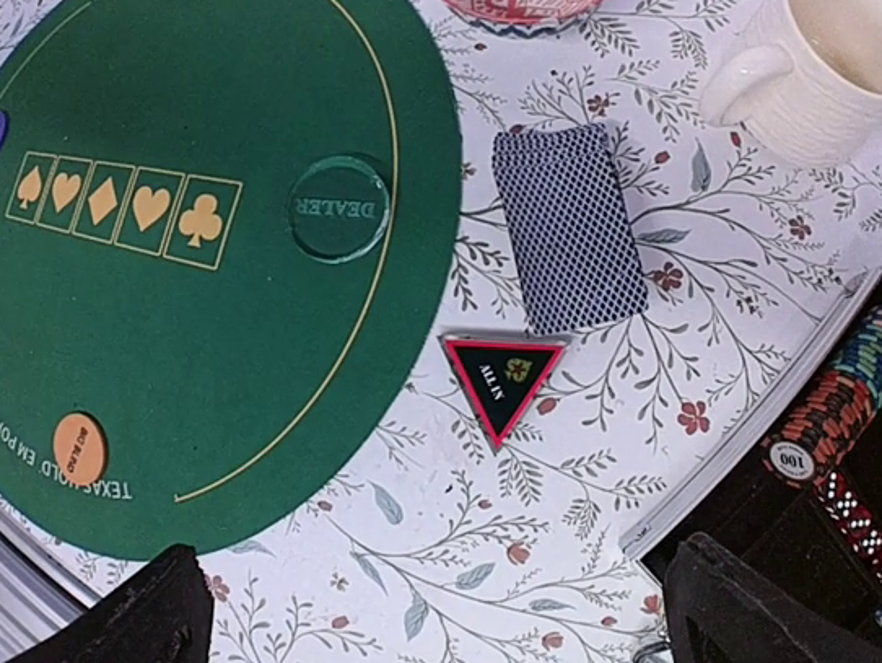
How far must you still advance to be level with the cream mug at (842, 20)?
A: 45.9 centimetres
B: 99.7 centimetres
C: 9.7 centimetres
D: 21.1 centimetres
D
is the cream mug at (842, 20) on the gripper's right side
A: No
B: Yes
B
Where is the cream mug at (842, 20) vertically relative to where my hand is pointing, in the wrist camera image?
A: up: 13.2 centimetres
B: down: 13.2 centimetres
A
